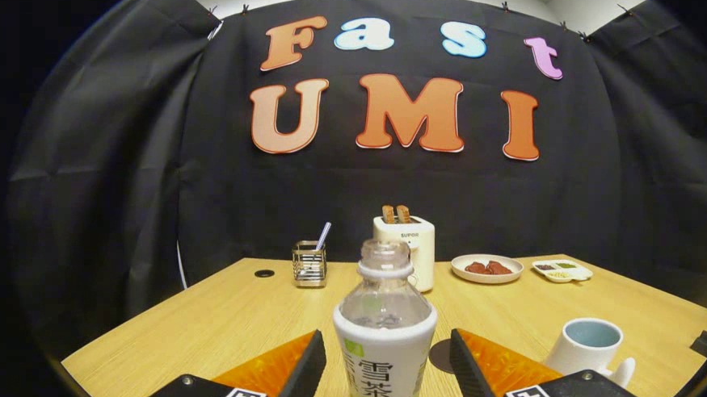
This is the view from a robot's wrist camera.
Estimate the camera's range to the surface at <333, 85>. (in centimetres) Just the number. 82.8
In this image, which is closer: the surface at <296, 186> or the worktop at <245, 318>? worktop at <245, 318>
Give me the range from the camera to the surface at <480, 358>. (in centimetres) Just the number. 9.0
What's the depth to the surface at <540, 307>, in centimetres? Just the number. 35.9
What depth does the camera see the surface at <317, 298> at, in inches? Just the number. 18.9
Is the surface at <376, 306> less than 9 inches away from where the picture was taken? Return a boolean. True
